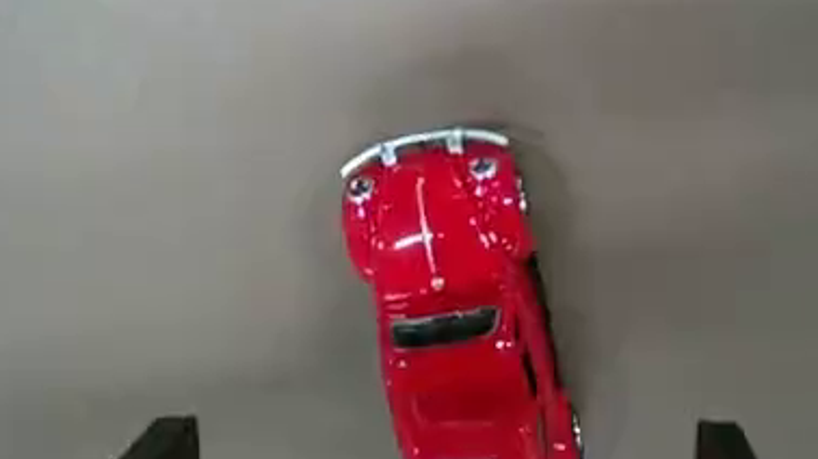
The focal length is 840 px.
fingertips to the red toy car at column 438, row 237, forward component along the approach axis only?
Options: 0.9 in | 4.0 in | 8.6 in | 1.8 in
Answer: 1.8 in
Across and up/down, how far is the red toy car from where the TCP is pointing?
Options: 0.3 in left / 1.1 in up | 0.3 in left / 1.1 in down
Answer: 0.3 in left / 1.1 in up
